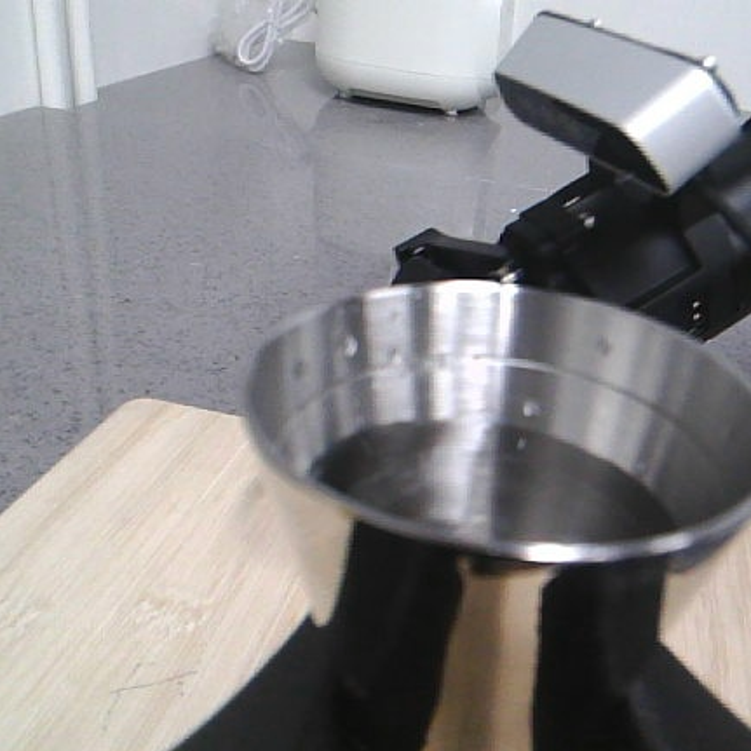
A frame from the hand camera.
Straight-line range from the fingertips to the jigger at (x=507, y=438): 29 millimetres.
